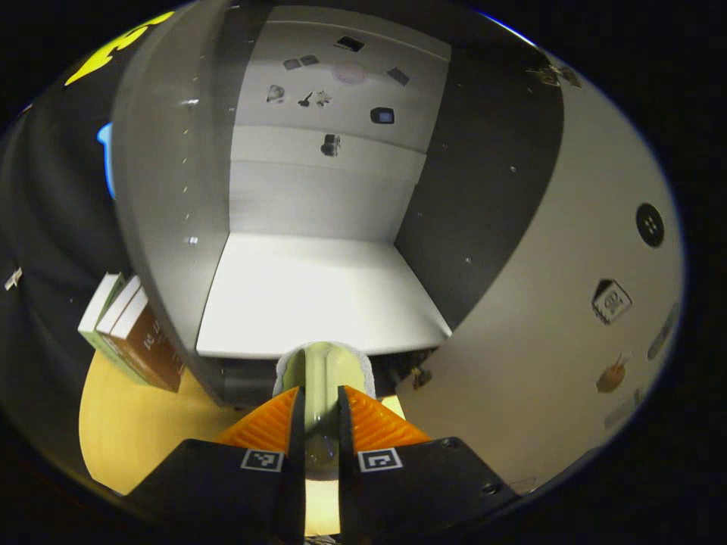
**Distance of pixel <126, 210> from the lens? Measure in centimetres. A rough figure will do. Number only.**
9

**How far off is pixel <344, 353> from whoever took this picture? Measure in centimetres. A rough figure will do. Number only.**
17

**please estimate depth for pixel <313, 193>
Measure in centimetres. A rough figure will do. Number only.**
43

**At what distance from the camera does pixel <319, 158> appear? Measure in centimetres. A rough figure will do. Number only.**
38

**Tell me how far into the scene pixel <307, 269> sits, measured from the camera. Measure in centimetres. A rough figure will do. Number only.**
40

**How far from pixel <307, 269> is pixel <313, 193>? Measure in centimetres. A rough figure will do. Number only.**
17

